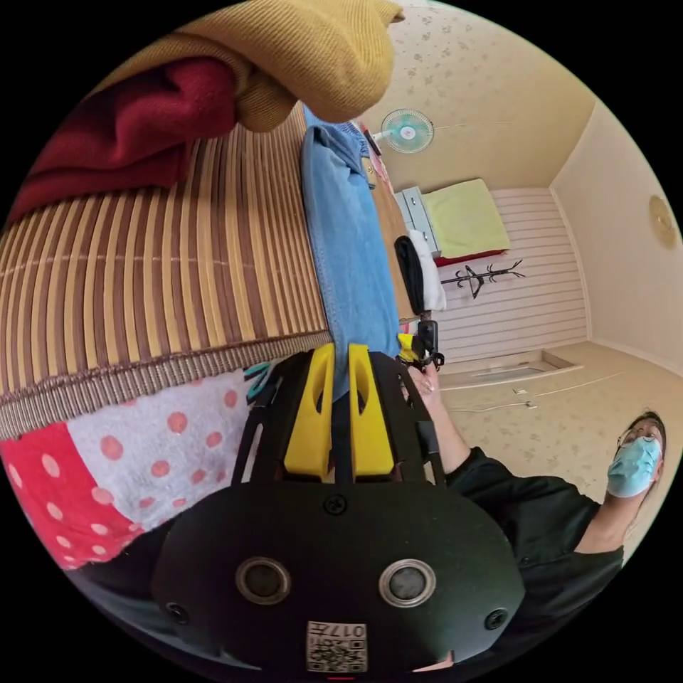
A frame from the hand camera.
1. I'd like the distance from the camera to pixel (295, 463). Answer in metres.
About 0.062 metres
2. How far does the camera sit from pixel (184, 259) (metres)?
About 0.081 metres
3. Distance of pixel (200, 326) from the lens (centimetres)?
About 8.8 centimetres
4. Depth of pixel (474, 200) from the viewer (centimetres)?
About 181.3 centimetres
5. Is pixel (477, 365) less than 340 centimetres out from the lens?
Yes
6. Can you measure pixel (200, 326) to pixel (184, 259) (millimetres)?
About 39 millimetres
